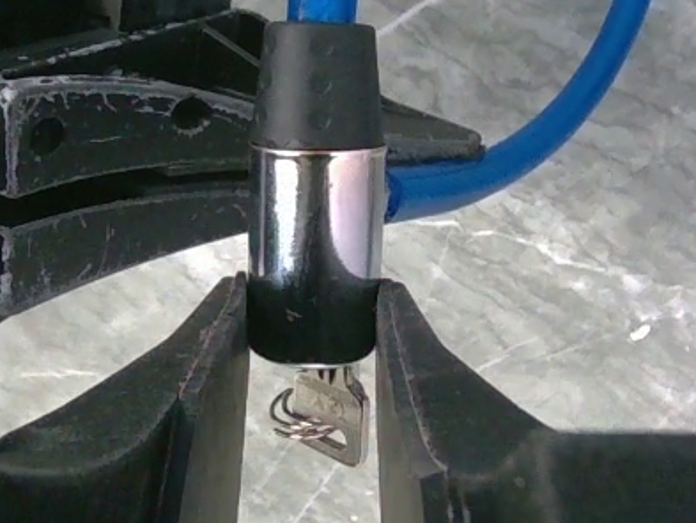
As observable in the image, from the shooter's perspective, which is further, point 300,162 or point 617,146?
point 617,146

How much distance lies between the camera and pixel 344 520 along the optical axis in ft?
1.184

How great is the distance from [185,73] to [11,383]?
0.276 m

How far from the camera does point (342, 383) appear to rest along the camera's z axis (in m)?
0.142

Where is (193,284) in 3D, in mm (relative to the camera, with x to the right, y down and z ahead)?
(-72, 10, 362)

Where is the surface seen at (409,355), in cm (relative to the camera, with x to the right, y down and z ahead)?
(0.8, 1.2, 10.3)

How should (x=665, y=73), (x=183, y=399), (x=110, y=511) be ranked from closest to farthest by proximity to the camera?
(x=110, y=511), (x=183, y=399), (x=665, y=73)

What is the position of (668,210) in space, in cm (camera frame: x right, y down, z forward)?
(12.2, -2.0, 29.2)

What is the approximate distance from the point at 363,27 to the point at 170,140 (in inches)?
2.28

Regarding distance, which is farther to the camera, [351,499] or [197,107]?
[351,499]

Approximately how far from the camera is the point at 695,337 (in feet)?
0.978

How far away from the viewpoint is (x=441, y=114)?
0.310m

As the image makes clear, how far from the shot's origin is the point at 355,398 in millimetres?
144

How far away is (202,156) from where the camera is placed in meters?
0.173

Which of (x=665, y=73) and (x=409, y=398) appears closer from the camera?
(x=409, y=398)

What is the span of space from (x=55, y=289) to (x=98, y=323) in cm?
22.8

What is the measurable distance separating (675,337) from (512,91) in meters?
0.115

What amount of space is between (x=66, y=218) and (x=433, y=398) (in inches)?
3.95

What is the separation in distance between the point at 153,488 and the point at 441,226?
0.261 m

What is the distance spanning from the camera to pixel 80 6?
0.179 m

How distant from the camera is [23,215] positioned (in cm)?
15.5

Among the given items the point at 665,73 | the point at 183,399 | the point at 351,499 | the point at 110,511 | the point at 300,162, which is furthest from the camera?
the point at 351,499

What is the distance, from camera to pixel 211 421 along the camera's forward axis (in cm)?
9.4
